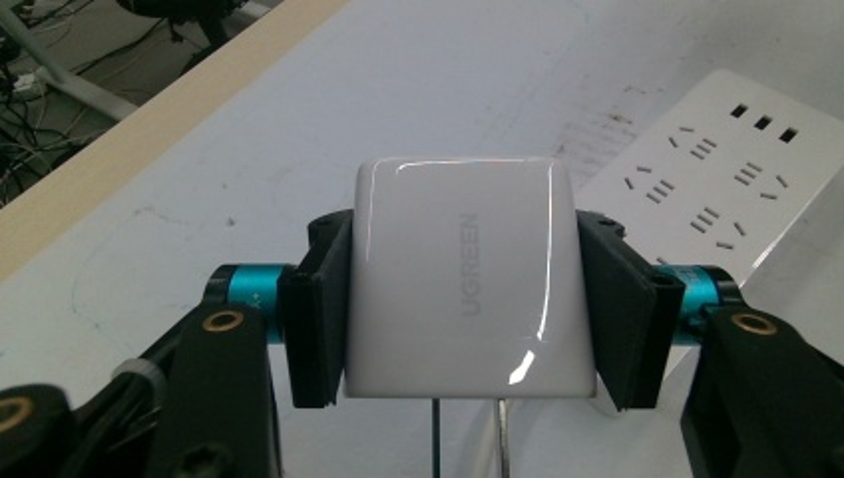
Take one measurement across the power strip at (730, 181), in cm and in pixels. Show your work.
Actual size ≈ 8.7 cm
Edges: (659, 121), (788, 231)
Size in pixels = √((788 − 659)² + (231 − 121)²) = 170 px
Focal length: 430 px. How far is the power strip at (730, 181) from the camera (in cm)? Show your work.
Distance from the camera = focal length × actual size ÷ size in pixels = 430 × 8.7 ÷ 170 = 22.0 cm
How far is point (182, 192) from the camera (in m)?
0.29
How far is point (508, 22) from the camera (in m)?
0.36
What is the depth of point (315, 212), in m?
0.27
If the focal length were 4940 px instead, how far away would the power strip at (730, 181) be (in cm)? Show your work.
Distance from the camera = focal length × actual size ÷ size in pixels = 4940 × 8.7 ÷ 170 = 252.8 cm
